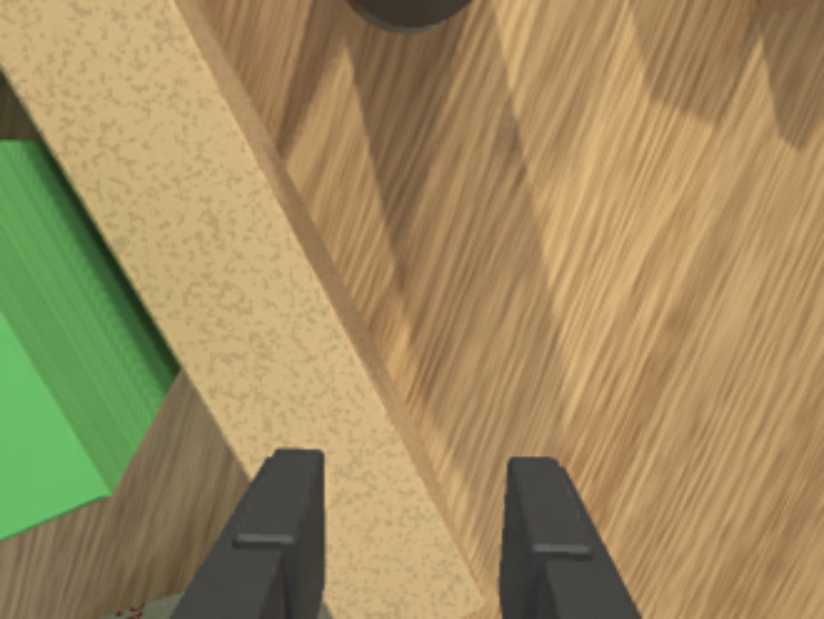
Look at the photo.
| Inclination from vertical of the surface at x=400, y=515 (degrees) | 90 |
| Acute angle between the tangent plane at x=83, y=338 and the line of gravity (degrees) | 0 |
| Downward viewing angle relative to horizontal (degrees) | 76 |
